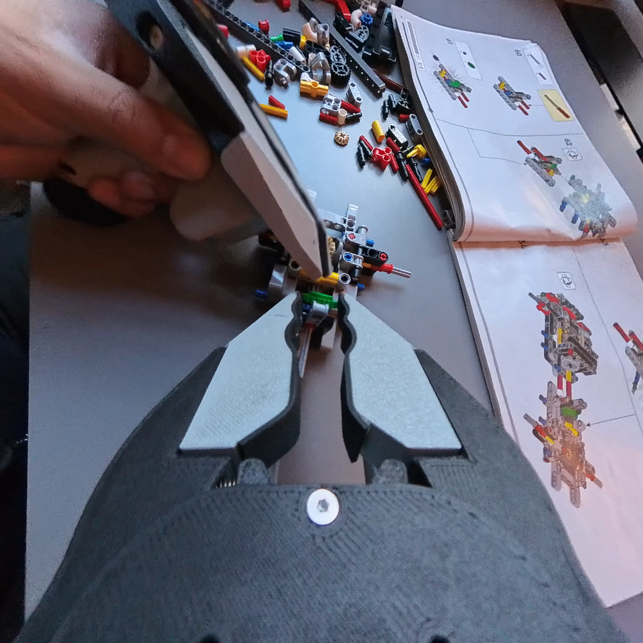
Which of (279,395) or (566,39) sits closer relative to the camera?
(279,395)

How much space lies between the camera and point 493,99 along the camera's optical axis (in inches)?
10.93

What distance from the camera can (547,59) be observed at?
31.5 cm

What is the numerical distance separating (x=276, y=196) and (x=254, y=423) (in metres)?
0.090

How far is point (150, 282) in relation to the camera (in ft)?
0.562

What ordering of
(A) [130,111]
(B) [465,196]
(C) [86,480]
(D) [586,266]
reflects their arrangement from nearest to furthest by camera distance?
1. (A) [130,111]
2. (C) [86,480]
3. (B) [465,196]
4. (D) [586,266]

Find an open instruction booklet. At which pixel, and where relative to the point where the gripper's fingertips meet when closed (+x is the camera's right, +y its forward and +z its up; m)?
(521, 139), offset (0.200, 0.116, 0.167)

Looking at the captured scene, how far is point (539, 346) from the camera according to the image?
0.212 metres

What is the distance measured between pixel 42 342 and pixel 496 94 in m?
0.441

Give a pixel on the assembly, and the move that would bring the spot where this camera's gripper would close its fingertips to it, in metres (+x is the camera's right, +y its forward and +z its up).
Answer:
[351,243], offset (0.020, 0.024, 0.037)

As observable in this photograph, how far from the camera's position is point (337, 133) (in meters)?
0.228

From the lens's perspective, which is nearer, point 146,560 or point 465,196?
point 146,560

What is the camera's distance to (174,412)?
2.81 inches

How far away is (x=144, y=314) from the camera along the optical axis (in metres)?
0.166

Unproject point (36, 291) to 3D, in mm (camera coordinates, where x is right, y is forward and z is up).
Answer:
(-166, 157, 17)

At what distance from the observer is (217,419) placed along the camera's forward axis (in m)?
0.070

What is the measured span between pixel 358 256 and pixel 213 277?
9.7cm

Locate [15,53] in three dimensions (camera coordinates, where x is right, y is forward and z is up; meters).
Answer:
(-0.113, 0.100, 0.099)

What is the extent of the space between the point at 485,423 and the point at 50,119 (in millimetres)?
195
